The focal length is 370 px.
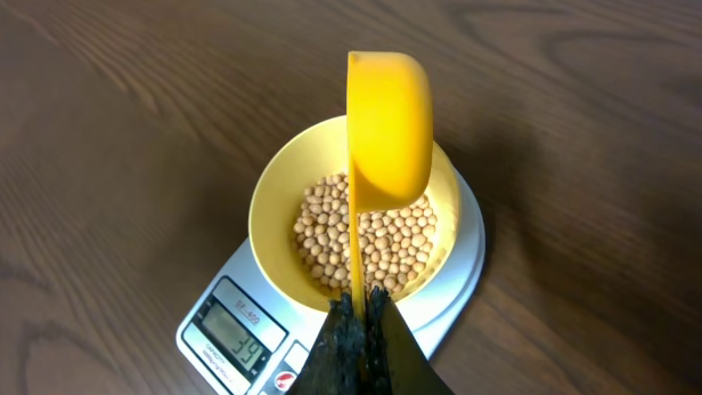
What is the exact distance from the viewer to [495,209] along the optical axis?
27.1 centimetres

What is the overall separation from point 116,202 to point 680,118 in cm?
47.6

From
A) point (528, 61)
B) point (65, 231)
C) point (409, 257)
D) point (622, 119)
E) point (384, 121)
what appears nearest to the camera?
point (384, 121)

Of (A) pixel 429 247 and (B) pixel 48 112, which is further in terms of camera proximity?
(B) pixel 48 112

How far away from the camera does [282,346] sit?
243mm

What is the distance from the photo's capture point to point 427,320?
0.218m

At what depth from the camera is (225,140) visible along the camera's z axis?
0.350 meters

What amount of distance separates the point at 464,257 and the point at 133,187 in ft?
1.004

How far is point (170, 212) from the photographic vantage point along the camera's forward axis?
0.329 metres

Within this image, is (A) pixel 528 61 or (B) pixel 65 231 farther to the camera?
(B) pixel 65 231

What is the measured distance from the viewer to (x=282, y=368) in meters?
0.238

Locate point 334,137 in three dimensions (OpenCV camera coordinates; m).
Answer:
(-0.010, -0.038, 0.235)

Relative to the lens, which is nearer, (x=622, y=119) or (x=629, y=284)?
(x=629, y=284)

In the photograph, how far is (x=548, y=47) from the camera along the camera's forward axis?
1.047ft

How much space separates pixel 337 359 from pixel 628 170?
283 millimetres

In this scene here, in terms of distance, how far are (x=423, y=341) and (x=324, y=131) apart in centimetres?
14.3

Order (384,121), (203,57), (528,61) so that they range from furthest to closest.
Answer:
1. (203,57)
2. (528,61)
3. (384,121)

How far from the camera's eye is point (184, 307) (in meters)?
0.290

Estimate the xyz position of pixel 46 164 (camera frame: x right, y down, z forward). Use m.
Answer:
(-0.322, -0.034, 0.387)

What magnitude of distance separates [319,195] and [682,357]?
0.237m

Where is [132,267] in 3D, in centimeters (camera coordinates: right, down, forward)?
(-18.7, 6.0, 31.4)

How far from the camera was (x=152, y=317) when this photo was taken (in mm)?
292

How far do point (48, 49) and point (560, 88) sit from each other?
593 mm
